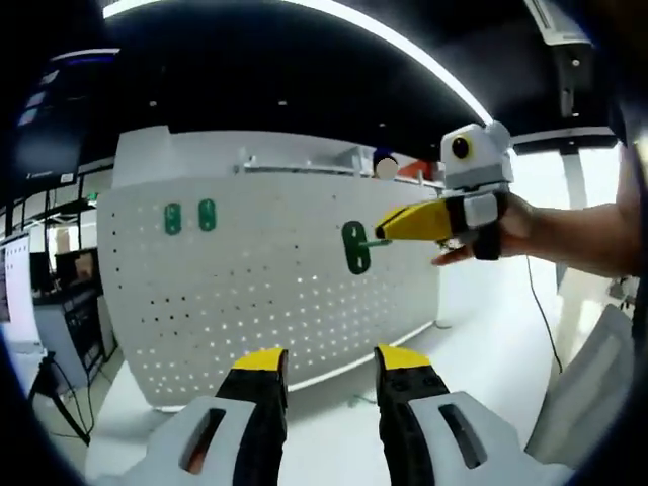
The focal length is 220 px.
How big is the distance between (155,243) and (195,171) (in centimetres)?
262.4

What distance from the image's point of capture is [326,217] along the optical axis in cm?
35.0

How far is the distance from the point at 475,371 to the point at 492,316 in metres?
0.270

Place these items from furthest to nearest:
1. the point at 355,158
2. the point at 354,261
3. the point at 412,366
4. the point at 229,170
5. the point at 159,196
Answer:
the point at 355,158 → the point at 229,170 → the point at 159,196 → the point at 354,261 → the point at 412,366

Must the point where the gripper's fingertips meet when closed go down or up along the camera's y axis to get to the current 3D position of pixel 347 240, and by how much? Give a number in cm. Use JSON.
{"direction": "up", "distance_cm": 5.6}

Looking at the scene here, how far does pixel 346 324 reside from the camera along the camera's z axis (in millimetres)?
377

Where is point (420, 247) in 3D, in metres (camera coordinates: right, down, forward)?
(0.219, -0.001, 0.475)

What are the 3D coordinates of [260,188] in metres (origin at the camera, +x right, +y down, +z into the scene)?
(-0.098, -0.086, 0.295)

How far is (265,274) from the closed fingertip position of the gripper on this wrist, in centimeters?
20.0

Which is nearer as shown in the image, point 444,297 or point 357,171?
point 444,297

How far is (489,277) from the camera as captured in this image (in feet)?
2.662

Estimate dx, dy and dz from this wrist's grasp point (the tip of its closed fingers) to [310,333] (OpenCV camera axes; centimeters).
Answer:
(-2.7, 9.3, 21.7)

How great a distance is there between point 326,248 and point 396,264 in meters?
0.171

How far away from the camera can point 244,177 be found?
282 mm

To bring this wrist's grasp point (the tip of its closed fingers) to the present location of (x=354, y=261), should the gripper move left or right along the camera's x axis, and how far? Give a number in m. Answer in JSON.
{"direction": "right", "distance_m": 0.025}

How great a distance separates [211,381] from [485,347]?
53.9cm

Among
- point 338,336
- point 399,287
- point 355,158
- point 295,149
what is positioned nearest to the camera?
point 338,336

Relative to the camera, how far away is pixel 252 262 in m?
0.294

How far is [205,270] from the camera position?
0.260 metres

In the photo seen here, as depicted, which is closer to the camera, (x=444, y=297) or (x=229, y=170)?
(x=444, y=297)

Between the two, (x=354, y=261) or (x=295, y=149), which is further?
(x=295, y=149)

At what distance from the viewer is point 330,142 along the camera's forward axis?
3108 mm

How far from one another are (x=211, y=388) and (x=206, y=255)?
21.8cm

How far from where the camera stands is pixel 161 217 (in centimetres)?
22.6

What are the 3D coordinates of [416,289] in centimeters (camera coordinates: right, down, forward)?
(21.1, 9.7, 47.4)

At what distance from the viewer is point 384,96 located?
7.284 feet

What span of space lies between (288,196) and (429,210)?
0.766 ft
